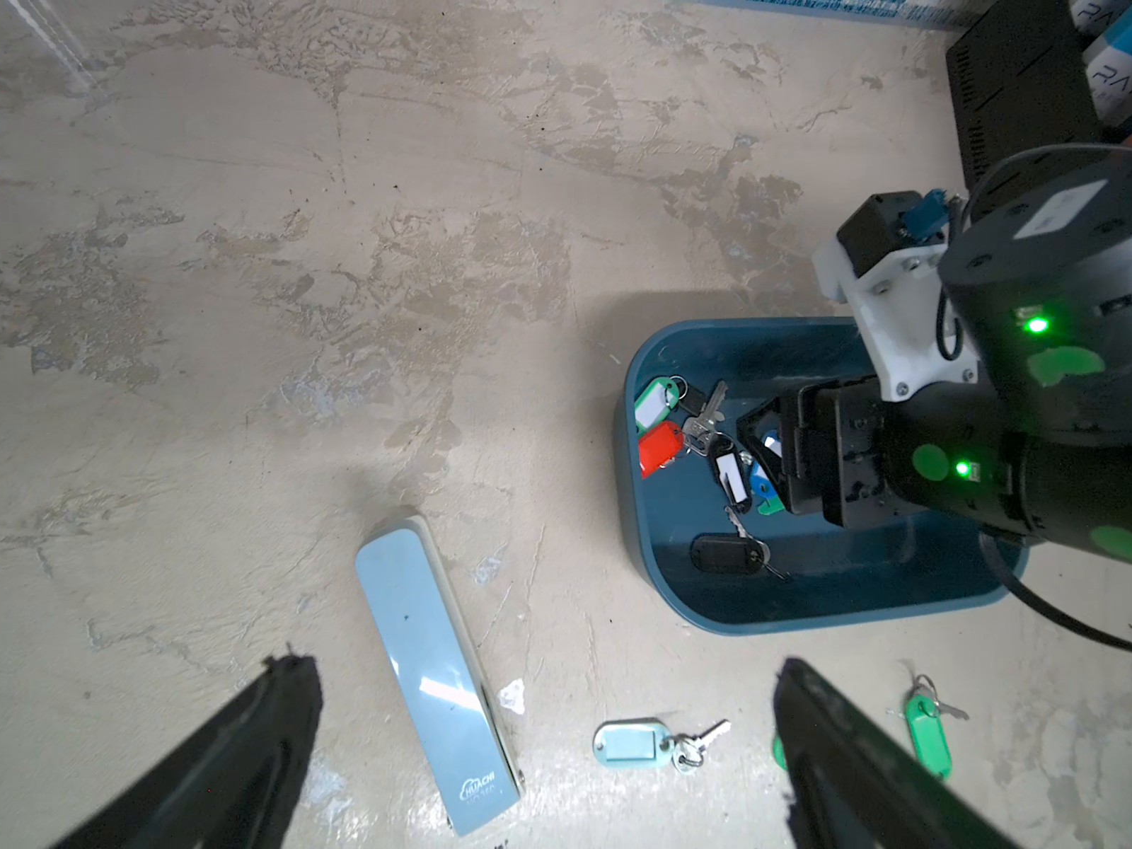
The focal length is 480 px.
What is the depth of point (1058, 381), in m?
0.135
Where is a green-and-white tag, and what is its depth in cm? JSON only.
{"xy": [656, 402], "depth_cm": 32.6}
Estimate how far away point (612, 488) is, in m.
0.318
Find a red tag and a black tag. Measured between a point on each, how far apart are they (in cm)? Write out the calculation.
Red tag: at (659, 446), depth ≈ 32.3 cm
Black tag: at (721, 556), depth ≈ 31.3 cm
Offset across the image ≈ 7.7 cm
Depth offset = 32.3 - 31.3 = 1.0 cm
Distance = sqrt(offset across the image^2 + depth offset^2) = sqrt(7.7^2 + 1.0^2) = 7.8 cm
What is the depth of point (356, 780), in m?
0.259
